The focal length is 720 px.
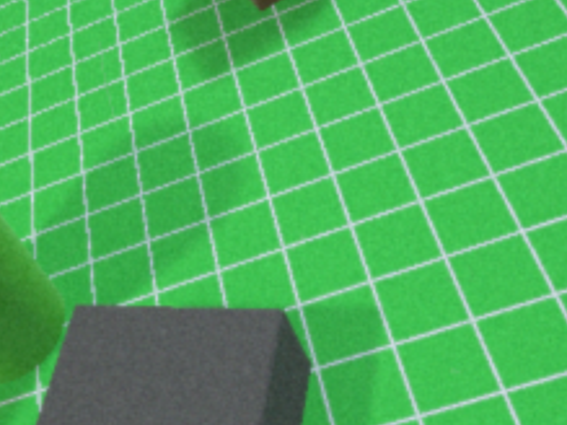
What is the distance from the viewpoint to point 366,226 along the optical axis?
0.26 meters

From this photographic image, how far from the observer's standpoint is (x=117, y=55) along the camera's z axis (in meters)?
0.36

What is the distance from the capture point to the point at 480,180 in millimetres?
262

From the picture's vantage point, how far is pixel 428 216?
0.26 metres

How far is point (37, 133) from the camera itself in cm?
34.5

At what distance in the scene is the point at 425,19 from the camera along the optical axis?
318mm
